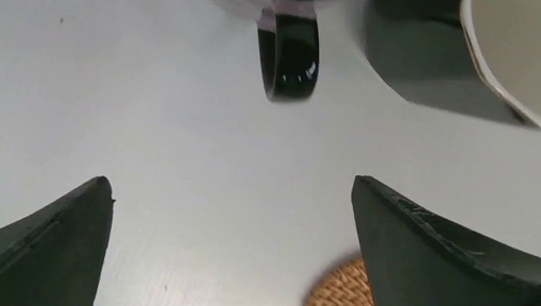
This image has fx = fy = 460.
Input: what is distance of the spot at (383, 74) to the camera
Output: about 0.21 meters
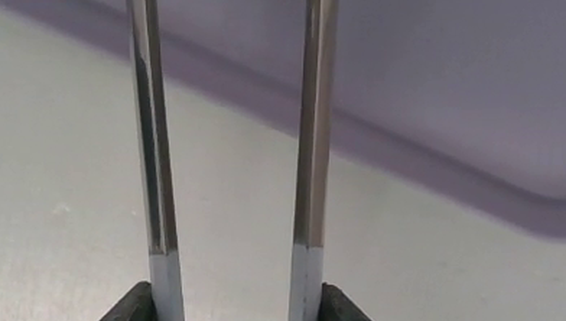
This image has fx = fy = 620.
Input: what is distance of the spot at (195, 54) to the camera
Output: about 0.19 meters
